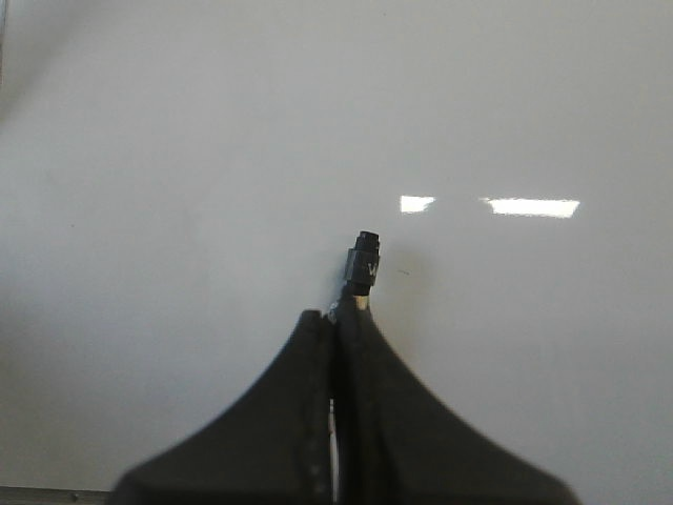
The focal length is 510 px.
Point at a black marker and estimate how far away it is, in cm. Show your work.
Pixel: (363, 268)
Opposite edges: (346, 266), (376, 272)
Apparent span = sqrt((376 - 346)**2 + (272 - 266)**2) = 31 px
Real span ~ 2.0 cm
Depth = focal length * real span / apparent span = 510 * 2.0 / 31 = 32.9 cm
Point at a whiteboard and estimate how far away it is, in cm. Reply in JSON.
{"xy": [190, 158], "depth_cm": 36.9}
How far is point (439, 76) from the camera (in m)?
0.364
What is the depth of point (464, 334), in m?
0.352
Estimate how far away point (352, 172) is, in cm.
36.3
